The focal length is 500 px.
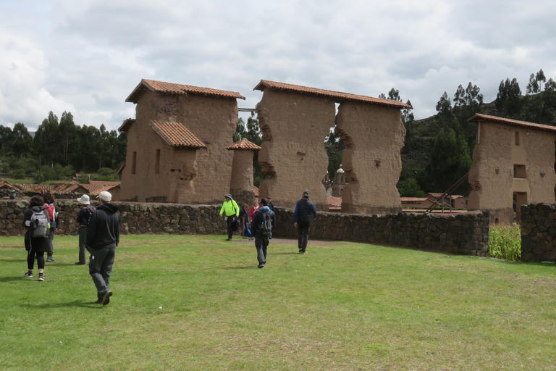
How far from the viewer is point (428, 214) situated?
626 inches

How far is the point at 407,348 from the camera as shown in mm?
5559

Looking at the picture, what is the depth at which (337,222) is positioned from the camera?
19953mm

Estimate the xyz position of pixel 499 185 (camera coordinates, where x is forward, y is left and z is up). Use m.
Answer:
(32.25, -14.32, 0.02)

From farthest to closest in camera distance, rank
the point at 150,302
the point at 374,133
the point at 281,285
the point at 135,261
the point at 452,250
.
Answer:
the point at 374,133 → the point at 452,250 → the point at 135,261 → the point at 281,285 → the point at 150,302

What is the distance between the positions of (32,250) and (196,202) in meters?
16.4

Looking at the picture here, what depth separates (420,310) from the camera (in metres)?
7.34

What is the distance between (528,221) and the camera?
12641mm

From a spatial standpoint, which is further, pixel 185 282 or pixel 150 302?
pixel 185 282

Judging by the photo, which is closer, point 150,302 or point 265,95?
point 150,302

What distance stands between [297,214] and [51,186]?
55786 mm

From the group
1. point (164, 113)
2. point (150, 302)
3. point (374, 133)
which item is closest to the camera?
point (150, 302)

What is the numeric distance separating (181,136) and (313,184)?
27.2 feet

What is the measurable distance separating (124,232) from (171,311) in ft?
39.7

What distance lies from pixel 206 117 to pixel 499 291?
2081 centimetres

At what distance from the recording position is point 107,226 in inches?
308

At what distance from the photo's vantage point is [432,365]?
16.5 ft

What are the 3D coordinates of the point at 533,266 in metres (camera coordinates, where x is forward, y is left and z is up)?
(11.59, -5.93, -1.87)

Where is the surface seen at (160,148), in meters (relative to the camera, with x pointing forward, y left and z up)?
(25.09, 5.91, 1.87)

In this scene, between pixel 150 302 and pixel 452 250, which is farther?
pixel 452 250

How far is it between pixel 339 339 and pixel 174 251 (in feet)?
29.9

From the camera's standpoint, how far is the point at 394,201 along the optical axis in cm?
3100

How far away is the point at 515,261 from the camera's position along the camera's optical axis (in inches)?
504
